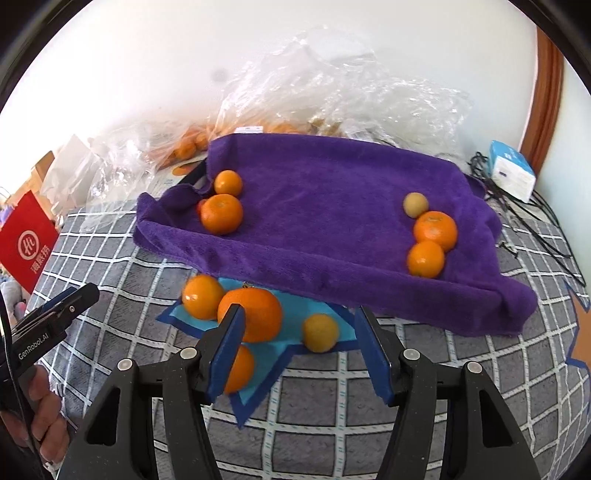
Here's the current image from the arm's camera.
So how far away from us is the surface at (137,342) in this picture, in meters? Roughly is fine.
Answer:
~0.14 m.
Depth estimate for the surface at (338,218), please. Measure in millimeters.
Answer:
~217 mm.
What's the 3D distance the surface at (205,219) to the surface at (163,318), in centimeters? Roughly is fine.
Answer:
~10 cm.
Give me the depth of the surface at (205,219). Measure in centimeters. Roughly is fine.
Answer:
~19 cm.
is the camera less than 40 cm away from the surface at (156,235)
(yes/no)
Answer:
Yes.
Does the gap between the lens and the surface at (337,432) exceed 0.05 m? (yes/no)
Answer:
Yes.
